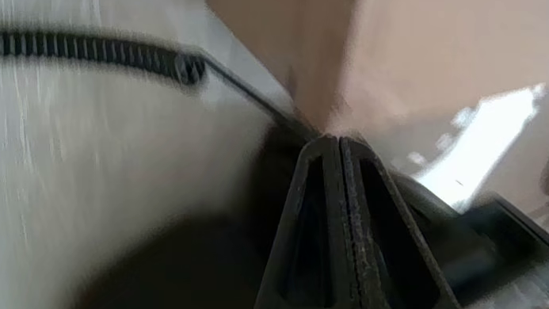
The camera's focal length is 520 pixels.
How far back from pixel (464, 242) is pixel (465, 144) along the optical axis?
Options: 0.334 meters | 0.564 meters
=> 0.334 meters
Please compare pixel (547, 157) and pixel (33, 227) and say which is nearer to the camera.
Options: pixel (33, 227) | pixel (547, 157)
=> pixel (33, 227)
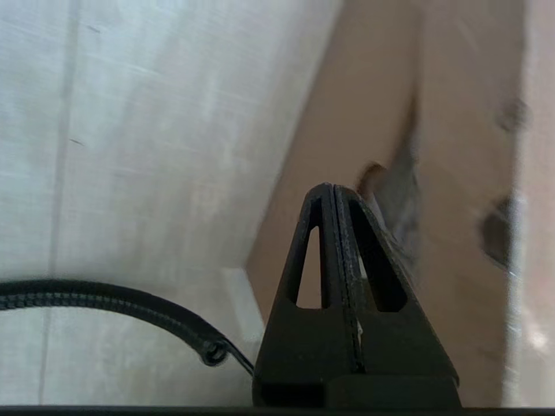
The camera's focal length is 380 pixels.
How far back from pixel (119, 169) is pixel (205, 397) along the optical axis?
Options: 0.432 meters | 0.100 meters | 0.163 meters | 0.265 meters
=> 0.163 meters
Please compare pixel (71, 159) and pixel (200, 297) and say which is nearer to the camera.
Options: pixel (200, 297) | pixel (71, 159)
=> pixel (71, 159)
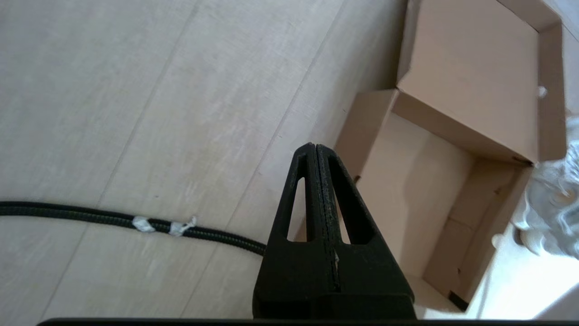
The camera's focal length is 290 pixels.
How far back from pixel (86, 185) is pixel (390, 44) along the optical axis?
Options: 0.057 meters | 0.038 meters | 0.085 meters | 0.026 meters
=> 0.085 meters
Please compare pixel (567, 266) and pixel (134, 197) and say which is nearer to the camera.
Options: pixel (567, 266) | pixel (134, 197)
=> pixel (134, 197)
